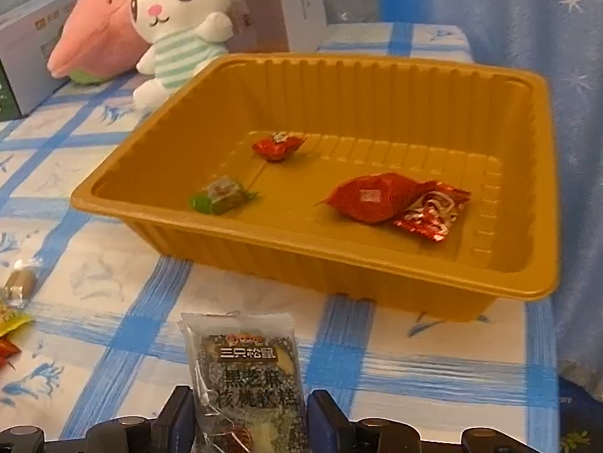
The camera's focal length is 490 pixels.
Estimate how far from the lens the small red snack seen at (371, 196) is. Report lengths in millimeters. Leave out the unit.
297
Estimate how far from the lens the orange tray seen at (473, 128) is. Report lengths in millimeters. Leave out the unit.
333
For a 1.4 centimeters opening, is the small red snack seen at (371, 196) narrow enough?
no
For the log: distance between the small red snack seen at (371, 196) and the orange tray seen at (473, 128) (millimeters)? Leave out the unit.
118
